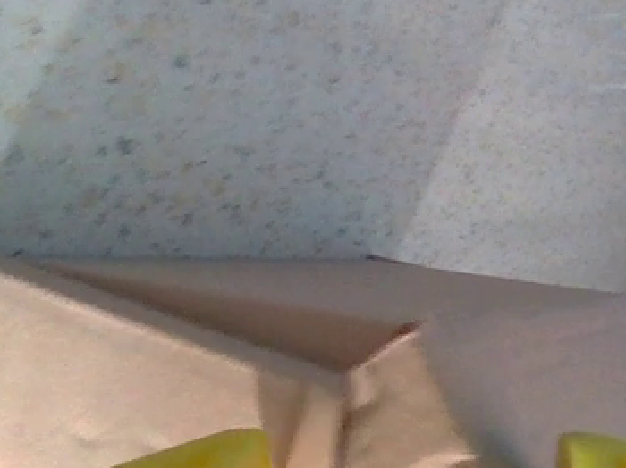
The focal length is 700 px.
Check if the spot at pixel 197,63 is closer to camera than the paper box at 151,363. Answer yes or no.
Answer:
No.
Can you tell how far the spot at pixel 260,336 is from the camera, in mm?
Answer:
120 mm.
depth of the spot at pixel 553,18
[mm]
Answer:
361 mm.
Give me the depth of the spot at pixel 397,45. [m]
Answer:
0.255 m.
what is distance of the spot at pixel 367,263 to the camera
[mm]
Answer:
256 mm.
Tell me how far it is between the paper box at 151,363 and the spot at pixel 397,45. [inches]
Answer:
6.9 in.
